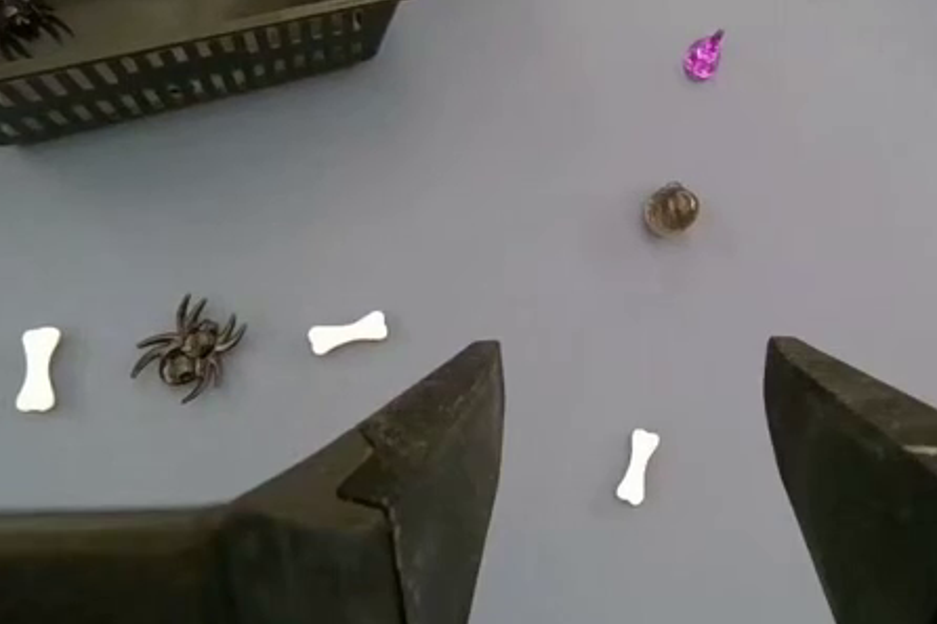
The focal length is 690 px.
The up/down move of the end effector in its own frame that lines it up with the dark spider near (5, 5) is 5.9 cm up.
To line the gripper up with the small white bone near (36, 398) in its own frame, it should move 16.7 cm left and 5.1 cm down.
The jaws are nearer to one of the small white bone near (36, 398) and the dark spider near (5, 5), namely the small white bone.
